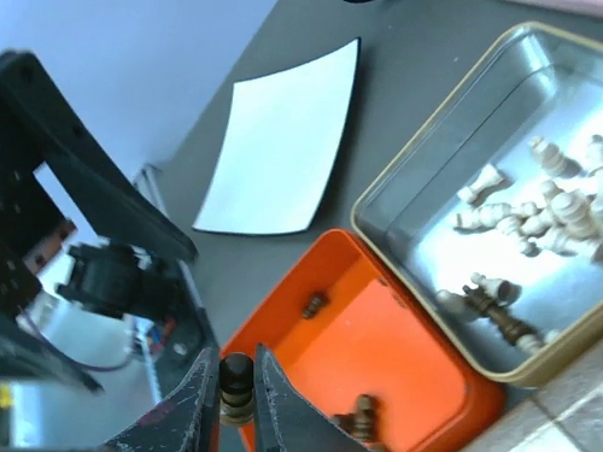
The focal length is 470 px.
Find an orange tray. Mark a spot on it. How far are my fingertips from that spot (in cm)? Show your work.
Where the fingertips would meet: at (240, 357), depth ≈ 14.9 cm
Orange tray: at (374, 344), depth ≈ 40.0 cm
Ahead = object depth - fingertip depth = 40.0 - 14.9 = 25.1 cm
Right of the fingertips ≈ 10.8 cm
Down from the fingertips ≈ 2.3 cm
Distance = sqrt(ahead^2 + right^2 + down^2) = sqrt(25.1^2 + 10.8^2 + 2.3^2) = 27.4 cm
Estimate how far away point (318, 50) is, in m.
0.562
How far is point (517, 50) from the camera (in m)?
0.332
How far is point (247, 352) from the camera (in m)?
0.473
